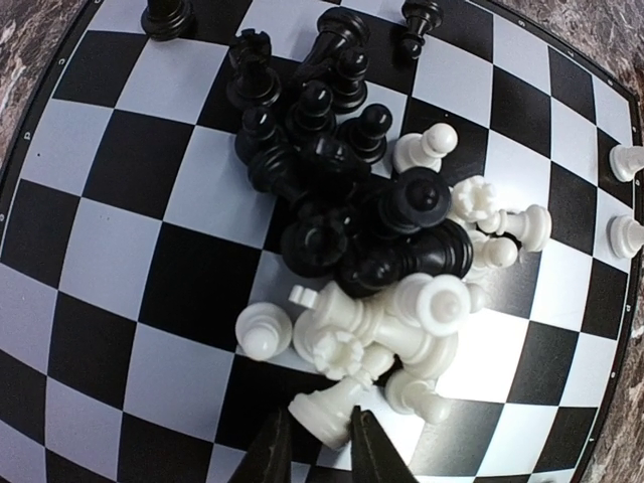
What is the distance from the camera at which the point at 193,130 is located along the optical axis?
100 millimetres

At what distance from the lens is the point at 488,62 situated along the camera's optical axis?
0.371ft

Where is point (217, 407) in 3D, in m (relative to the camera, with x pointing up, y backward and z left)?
(-0.050, -0.094, 0.029)

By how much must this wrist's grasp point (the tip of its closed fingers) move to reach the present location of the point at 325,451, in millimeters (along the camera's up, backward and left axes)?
(-12, -4, -1)

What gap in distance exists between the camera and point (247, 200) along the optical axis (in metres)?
0.100

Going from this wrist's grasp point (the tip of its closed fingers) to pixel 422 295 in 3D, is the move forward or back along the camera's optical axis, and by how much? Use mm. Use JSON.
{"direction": "back", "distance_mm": 29}

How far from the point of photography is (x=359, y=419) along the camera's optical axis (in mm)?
82

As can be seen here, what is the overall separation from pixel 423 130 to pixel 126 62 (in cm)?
10.7

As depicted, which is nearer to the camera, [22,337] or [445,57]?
[22,337]

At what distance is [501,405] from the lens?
103 millimetres

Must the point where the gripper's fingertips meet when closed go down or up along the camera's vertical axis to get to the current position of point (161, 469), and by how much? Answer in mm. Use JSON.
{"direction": "down", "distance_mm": 22}

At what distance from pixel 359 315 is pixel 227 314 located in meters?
0.039

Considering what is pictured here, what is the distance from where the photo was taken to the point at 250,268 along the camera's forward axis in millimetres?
98

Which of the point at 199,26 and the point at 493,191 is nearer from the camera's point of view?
the point at 493,191

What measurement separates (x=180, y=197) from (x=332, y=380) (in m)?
0.071

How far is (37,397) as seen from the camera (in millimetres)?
87

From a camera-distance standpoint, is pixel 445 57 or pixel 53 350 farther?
pixel 445 57

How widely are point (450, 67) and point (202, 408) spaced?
14.4 cm

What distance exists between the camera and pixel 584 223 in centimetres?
11.2

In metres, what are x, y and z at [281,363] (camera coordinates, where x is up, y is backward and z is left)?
(-0.035, -0.097, 0.009)

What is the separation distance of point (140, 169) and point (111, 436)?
0.089 m

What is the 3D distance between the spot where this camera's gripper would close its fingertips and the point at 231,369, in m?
0.031

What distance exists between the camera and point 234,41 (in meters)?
0.075

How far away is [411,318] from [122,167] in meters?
0.094

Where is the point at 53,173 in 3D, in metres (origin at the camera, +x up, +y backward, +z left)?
(0.024, -0.094, 0.089)
